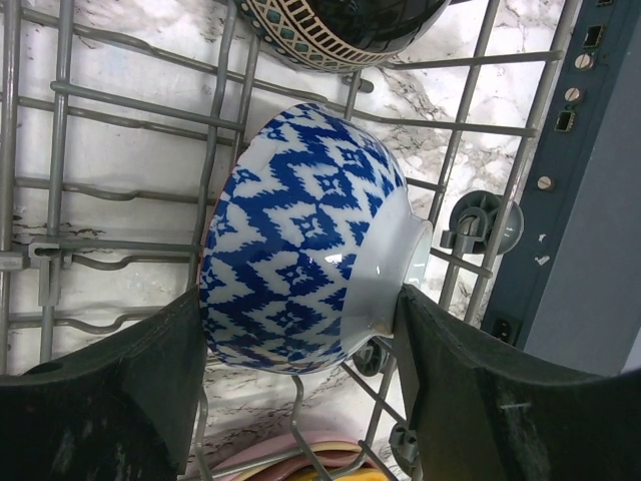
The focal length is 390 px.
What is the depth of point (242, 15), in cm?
16.5
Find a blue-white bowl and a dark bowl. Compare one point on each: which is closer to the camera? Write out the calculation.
Blue-white bowl: at (301, 230), depth ≈ 11.3 cm
Dark bowl: at (341, 30), depth ≈ 14.8 cm
Compare the depths: 11.3 < 14.8
Closer to the camera: blue-white bowl
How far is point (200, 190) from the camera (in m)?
0.182
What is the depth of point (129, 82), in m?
0.157
